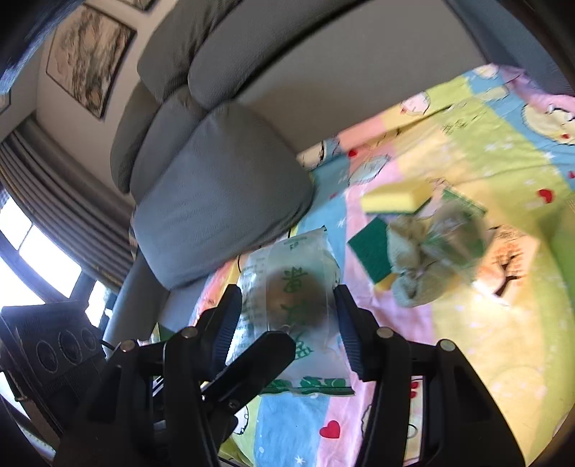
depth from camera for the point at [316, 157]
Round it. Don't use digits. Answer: fifty-four centimetres
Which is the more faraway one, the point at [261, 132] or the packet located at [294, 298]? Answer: the point at [261, 132]
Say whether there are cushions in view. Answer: Yes, grey ones.
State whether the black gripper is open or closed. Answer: The gripper is open, with its fingers spread apart.
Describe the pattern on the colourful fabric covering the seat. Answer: Pastel stripes with hearts and cartoon-like prints.
